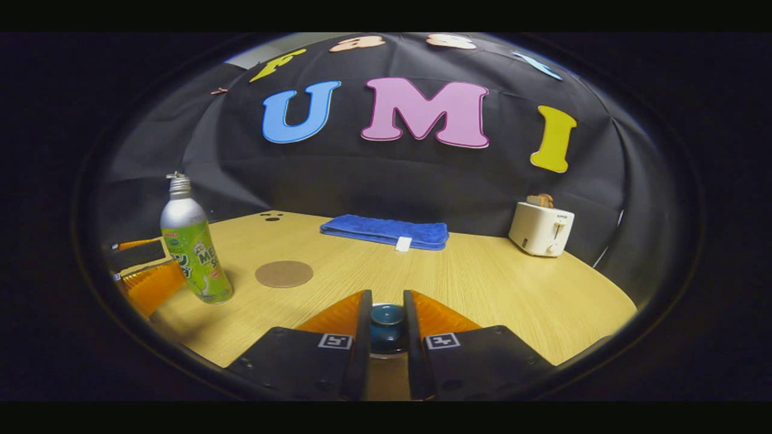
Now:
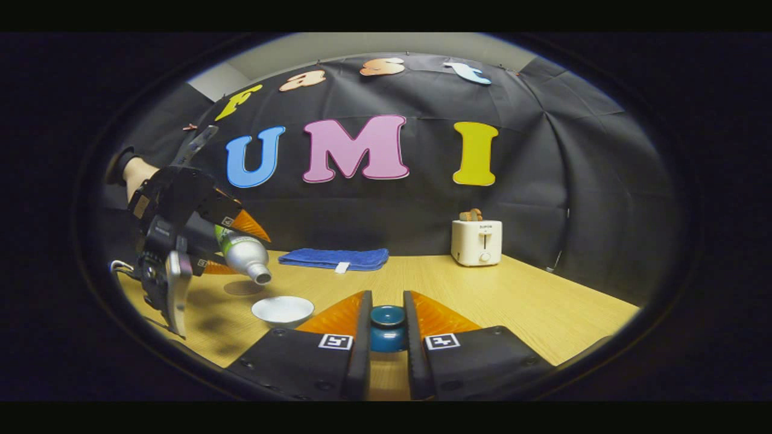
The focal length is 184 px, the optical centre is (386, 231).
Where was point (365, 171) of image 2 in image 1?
[440, 135]
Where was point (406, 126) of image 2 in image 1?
[488, 98]
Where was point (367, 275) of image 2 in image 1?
[434, 256]
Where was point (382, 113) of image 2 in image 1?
[460, 80]
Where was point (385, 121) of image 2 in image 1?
[466, 88]
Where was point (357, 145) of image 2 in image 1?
[432, 106]
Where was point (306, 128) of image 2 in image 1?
[369, 83]
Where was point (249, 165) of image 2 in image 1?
[291, 119]
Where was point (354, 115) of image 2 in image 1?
[428, 77]
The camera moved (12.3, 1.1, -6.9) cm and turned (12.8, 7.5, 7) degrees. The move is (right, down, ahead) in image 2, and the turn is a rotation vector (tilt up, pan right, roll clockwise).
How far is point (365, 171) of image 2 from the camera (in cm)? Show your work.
Same point in image 1: (440, 135)
Lens distortion: too large to triangulate
Estimated depth ≈ 56.0 cm
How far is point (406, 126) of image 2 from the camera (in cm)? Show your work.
Same point in image 1: (488, 98)
Lens distortion: too large to triangulate
Estimated depth ≈ 50.4 cm
